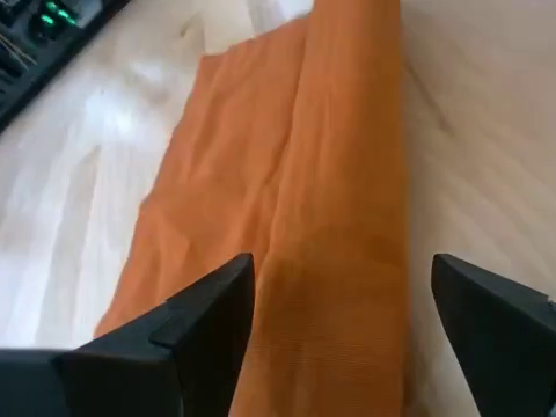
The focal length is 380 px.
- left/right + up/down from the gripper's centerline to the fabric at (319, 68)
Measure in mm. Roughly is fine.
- Left: 6 mm, up: 59 mm
